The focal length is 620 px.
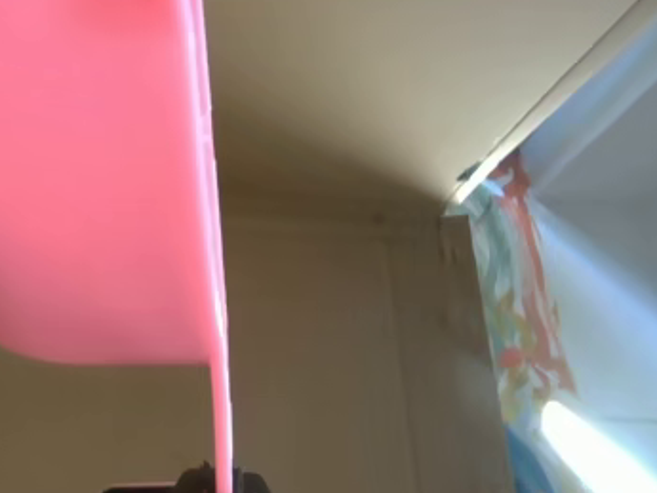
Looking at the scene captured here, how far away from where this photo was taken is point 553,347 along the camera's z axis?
253.9 cm

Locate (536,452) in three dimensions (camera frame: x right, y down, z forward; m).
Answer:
(0.757, 0.765, 2.386)

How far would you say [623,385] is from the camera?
254.0 cm

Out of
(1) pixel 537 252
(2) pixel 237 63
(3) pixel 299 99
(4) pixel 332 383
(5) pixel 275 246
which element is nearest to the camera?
(2) pixel 237 63

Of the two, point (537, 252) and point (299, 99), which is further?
point (537, 252)

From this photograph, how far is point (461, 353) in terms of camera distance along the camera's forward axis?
94.3 centimetres

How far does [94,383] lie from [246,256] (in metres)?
0.285

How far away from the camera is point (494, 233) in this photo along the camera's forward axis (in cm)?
271.3

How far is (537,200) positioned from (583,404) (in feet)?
2.897

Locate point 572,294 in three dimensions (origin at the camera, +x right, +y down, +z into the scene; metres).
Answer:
(0.969, 0.199, 2.674)

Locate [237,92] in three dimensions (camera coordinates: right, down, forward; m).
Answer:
(-0.114, -0.188, 0.758)

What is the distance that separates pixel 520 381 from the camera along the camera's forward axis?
244.1cm

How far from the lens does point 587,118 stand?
2.546m

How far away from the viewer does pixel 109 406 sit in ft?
2.494

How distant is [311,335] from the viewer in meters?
0.883

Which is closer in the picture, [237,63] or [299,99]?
[237,63]

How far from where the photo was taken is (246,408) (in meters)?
0.811

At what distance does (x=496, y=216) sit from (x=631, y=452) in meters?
1.031

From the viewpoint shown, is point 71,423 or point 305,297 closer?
point 71,423

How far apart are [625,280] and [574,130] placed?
2.198ft

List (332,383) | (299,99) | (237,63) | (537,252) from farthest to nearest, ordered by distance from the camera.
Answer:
1. (537,252)
2. (332,383)
3. (299,99)
4. (237,63)

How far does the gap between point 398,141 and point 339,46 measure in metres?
0.196

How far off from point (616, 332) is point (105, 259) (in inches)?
111.78
